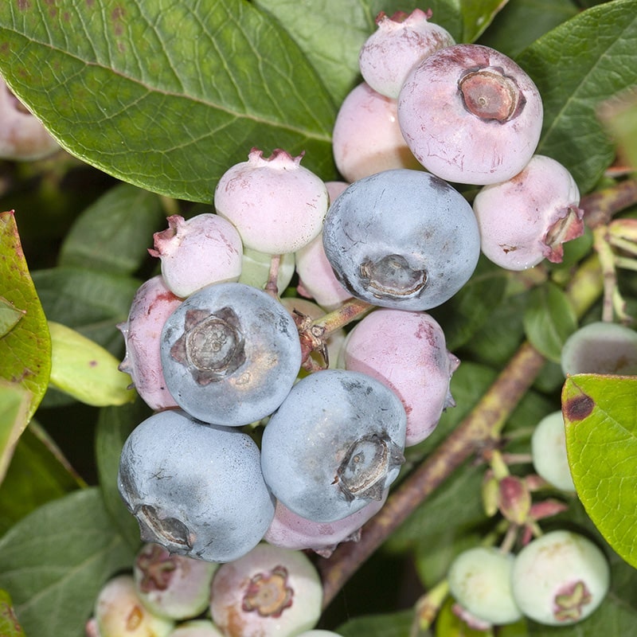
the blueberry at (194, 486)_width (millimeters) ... 15
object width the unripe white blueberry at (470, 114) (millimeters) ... 14
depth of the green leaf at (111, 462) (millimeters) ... 158
